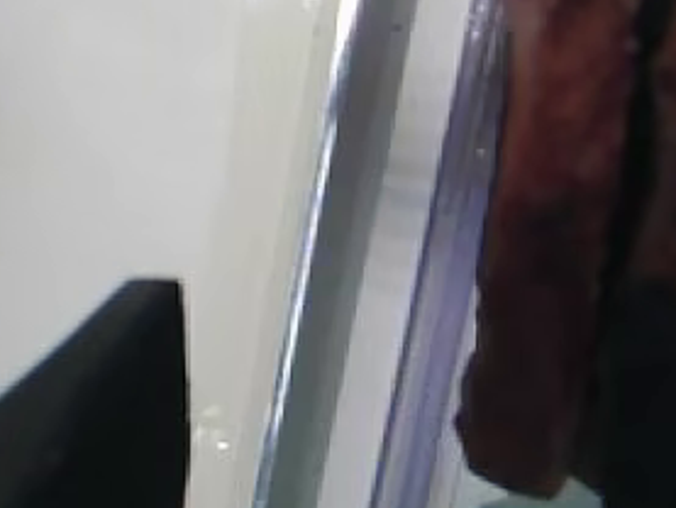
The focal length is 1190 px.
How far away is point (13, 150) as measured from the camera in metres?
0.24

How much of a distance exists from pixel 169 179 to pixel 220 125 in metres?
0.01

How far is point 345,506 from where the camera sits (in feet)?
0.83

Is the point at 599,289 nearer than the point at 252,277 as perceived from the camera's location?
Yes

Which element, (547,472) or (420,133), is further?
(420,133)

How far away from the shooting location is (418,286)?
23.5 cm

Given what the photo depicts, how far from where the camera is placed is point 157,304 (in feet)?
0.37

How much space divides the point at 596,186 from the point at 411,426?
126 millimetres

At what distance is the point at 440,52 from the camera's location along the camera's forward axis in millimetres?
221

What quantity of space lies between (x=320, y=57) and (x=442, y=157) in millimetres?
30

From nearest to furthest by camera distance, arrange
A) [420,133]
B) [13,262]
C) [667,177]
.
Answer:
[667,177]
[420,133]
[13,262]

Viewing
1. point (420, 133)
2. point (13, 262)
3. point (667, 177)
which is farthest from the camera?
point (13, 262)

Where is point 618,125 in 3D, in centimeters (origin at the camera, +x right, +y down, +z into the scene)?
(3.0, -1.4, 12.5)

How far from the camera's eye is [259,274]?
0.783 ft

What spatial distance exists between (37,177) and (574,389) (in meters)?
0.14

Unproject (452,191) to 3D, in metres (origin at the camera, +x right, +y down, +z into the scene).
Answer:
(0.022, -0.012, 0.228)

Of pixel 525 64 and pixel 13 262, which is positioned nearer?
pixel 525 64

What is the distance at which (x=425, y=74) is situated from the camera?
0.730 ft

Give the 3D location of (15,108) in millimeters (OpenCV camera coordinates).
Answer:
(-63, -29, 237)

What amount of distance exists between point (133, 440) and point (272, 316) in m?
0.14

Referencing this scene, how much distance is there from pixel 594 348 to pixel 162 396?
0.05 m

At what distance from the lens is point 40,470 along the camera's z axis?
8.5 centimetres

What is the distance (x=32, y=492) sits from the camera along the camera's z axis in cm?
8.2
